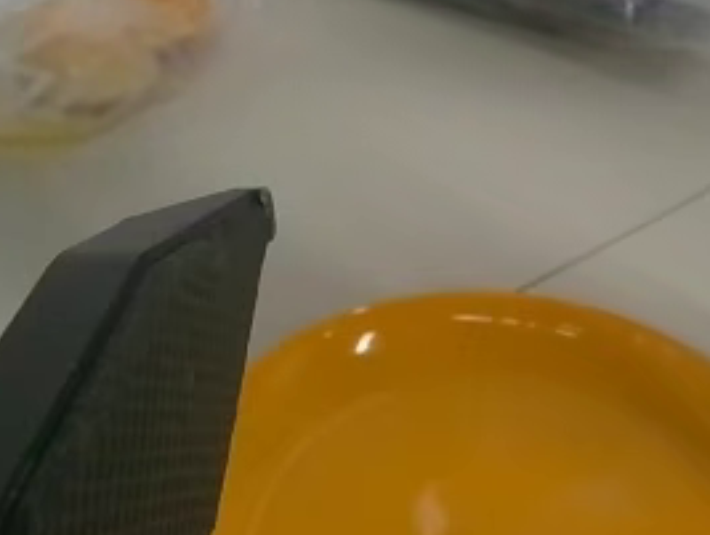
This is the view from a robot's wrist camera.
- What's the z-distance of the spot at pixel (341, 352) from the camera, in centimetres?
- 36.4 centimetres
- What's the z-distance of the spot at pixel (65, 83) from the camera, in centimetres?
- 51.1 centimetres
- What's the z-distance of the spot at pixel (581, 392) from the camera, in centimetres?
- 36.2 centimetres
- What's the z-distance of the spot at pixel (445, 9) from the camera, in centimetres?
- 66.4 centimetres
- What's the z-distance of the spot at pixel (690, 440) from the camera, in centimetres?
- 34.1 centimetres
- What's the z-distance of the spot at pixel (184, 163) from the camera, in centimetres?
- 49.6 centimetres
